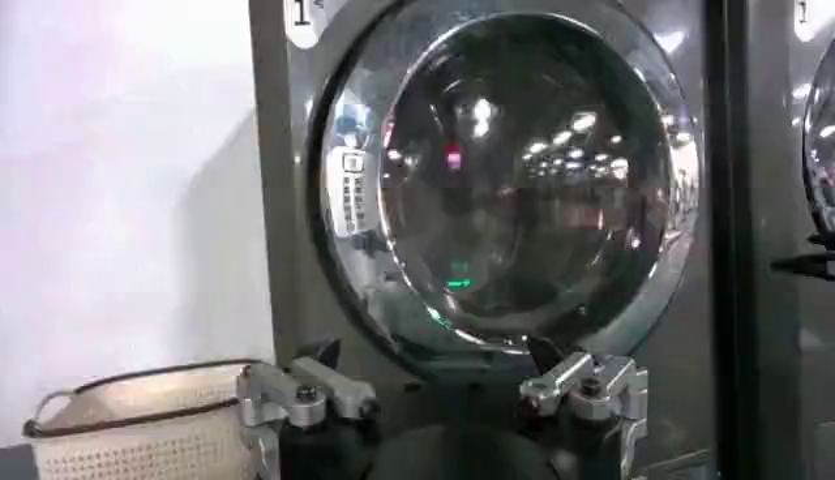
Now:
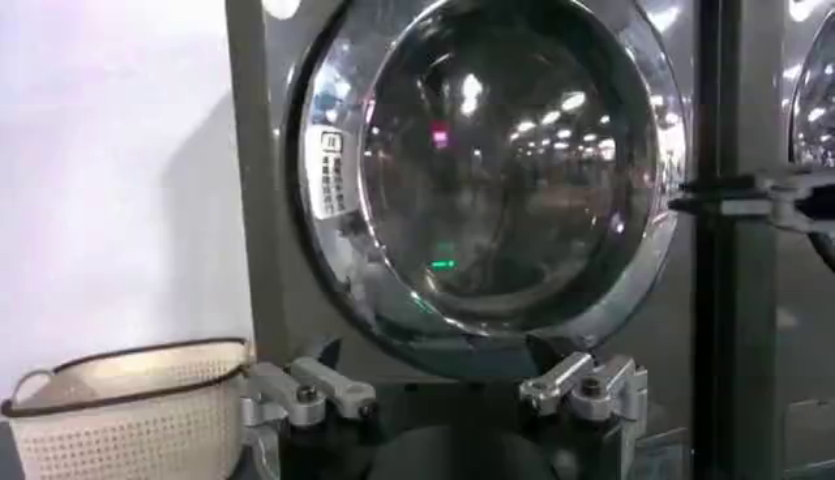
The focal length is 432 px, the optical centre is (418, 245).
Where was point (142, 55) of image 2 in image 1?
[167, 86]
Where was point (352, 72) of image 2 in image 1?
[371, 97]
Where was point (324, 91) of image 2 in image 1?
[344, 116]
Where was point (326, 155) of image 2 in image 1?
[347, 176]
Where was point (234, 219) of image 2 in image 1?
[250, 243]
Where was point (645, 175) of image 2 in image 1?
[659, 191]
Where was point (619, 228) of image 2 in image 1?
[634, 245]
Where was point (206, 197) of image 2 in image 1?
[224, 221]
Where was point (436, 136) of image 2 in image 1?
[450, 157]
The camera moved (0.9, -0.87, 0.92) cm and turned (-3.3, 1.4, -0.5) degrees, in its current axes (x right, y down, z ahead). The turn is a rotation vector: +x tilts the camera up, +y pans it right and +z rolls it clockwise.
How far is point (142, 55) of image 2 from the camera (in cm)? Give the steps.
In image 1: (167, 86)
Lens distortion: small
Without the rotation = (167, 86) rotated by (3.3, -1.4, 0.5) degrees = (148, 52)
Shift in x = 148 - 142 = 6 px, too small to triangulate
Depth by eye ≈ 110.3 cm
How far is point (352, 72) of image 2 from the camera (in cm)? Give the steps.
In image 1: (371, 97)
Lens distortion: small
Without the rotation = (371, 97) rotated by (3.3, -1.4, 0.5) degrees = (361, 68)
Shift in x = 361 - 352 = 9 px, too small to triangulate
Depth by eye ≈ 51.2 cm
